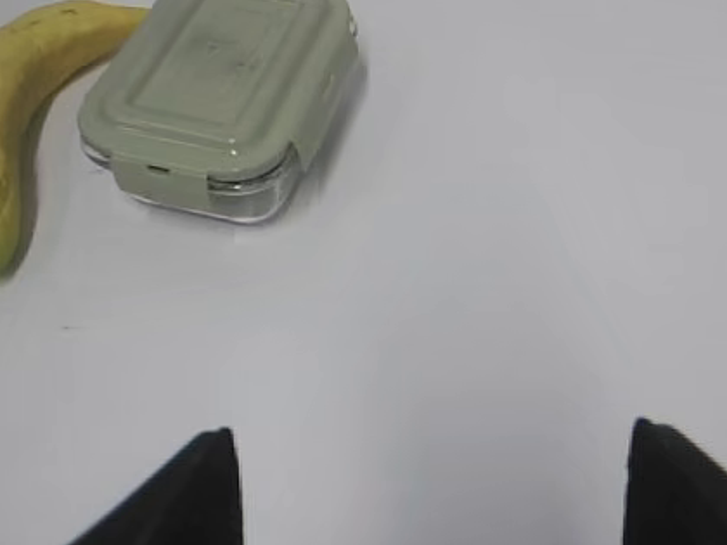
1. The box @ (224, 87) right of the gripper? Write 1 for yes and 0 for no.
0
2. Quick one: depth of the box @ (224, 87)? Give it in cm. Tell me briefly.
About 41 cm.
